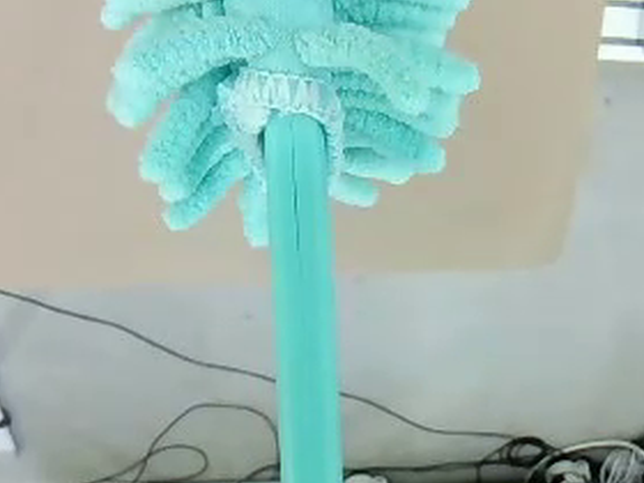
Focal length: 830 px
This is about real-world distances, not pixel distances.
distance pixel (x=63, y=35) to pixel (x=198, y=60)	31.8 cm
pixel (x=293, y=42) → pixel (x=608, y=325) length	168.9 cm
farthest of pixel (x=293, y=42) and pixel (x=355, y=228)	Pixel (x=355, y=228)
